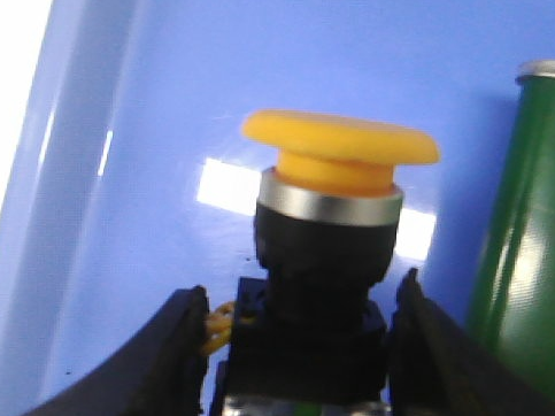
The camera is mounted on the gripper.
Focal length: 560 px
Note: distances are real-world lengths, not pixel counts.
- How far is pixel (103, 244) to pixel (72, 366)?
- 2.3 in.
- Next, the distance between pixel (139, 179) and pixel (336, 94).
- 3.9 in.
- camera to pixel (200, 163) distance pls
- 10.4 in.
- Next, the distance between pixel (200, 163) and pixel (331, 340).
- 6.6 in.
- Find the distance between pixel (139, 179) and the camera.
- 10.5 in.
